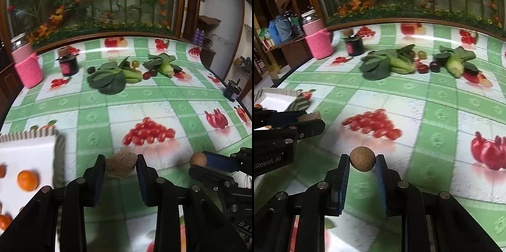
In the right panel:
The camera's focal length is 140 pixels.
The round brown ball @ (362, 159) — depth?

11.3 cm

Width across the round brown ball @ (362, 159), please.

2.2 cm

